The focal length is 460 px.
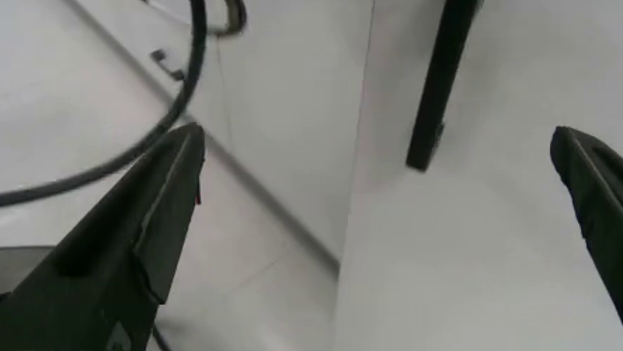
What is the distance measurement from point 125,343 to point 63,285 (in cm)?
1.6

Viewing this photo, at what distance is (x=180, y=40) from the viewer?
0.797 metres

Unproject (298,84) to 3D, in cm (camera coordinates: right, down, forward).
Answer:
(-1.7, -11.4, 57.1)

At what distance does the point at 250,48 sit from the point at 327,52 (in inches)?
6.53

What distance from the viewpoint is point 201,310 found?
30.84 inches

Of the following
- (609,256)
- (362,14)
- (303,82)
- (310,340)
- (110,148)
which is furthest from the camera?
(110,148)

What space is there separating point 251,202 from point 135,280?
2.740 feet

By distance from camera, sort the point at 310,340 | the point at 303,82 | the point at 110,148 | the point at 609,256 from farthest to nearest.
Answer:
the point at 110,148
the point at 310,340
the point at 303,82
the point at 609,256

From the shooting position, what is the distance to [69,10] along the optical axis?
1352mm

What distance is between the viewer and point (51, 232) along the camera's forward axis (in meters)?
0.915

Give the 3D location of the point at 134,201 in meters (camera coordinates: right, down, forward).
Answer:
(-0.036, 0.005, 0.096)

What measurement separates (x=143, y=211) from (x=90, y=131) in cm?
106.5

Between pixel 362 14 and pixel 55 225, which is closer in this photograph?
pixel 362 14

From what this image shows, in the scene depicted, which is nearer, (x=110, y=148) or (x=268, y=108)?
(x=268, y=108)

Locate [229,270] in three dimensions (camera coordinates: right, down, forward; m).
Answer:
(-0.143, 0.165, 0.829)

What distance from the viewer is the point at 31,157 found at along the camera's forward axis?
1.005 meters

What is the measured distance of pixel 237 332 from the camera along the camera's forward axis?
0.758 meters

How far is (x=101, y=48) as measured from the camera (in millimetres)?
1241

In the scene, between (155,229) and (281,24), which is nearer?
(155,229)

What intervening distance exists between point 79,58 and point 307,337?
0.943 meters

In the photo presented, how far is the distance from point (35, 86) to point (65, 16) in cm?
30.9

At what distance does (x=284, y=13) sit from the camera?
51.7 cm

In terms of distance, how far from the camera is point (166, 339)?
759 mm
